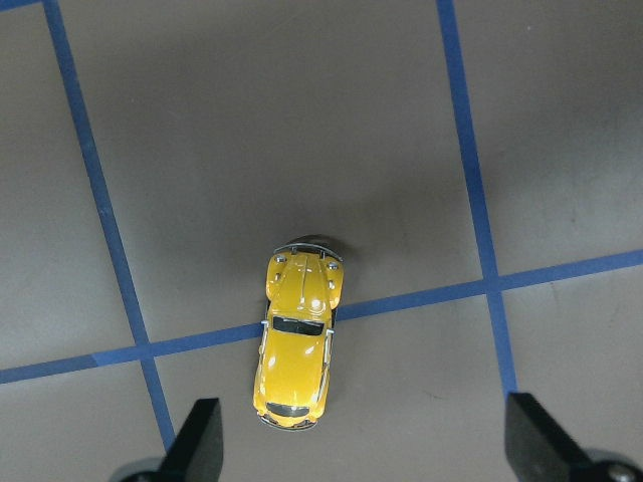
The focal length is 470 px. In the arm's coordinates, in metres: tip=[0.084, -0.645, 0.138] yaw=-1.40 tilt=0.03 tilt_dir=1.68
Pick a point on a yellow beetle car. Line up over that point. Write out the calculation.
Yellow beetle car: pixel (304, 278)
Going straight down, the gripper lands at: (352, 303)
Gap right in the image: about -0.029 m
Gap up in the image: about 0.022 m
Image right, in the arm's axes = (cos(yaw), sin(yaw)) = (cos(-1.40), sin(-1.40)) = (0.170, -0.985)
Image up, in the arm's axes = (-sin(yaw), cos(yaw)) = (0.985, 0.170)
Move = gap right * image right + gap up * image up = -0.029 * (0.170, -0.985) + 0.022 * (0.985, 0.170) = (0.017, 0.032) m
New position = tip + move = (0.084, -0.645) + (0.017, 0.032) = (0.101, -0.613) m
Distance to move = sqrt(0.017^2 + 0.032^2) = 0.036 m
Lined up to begin with (within 0.02 m)? 0.036 >= 0.02, so no
